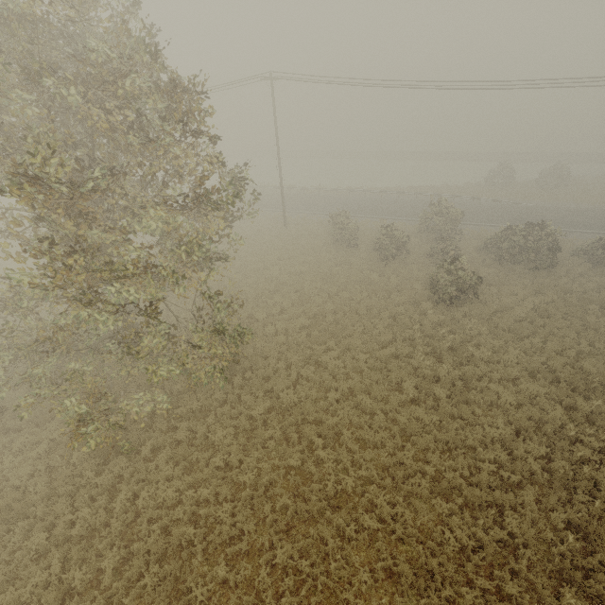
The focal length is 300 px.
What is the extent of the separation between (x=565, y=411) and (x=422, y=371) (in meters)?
5.36

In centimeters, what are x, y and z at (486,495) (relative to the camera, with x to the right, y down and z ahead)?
(584, 614, 960)

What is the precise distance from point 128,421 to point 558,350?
63.5ft

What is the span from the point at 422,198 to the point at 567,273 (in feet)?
63.8

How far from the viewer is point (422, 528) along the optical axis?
895 centimetres

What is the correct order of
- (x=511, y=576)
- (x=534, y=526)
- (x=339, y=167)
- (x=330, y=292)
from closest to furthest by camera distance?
(x=511, y=576), (x=534, y=526), (x=330, y=292), (x=339, y=167)

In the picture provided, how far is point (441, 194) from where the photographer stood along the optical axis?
34.3 m

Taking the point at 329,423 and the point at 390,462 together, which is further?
the point at 329,423

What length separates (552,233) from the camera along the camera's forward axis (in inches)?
747

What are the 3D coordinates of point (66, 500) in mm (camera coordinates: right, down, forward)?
(-7748, 6506, 9938)

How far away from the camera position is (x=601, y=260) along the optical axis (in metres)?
21.4

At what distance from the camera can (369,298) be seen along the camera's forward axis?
1917 cm

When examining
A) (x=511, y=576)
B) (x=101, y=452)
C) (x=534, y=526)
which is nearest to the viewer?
(x=511, y=576)

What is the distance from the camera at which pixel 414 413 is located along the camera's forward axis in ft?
39.2

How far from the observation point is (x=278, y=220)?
3189 centimetres

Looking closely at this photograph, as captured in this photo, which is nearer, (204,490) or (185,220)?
(185,220)

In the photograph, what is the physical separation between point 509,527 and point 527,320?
36.7ft

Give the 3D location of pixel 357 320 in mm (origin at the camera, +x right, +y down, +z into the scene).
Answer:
(3176, 1059, 17375)

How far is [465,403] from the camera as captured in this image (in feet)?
41.0

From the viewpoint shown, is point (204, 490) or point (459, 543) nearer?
point (459, 543)

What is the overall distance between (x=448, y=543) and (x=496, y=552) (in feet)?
4.28
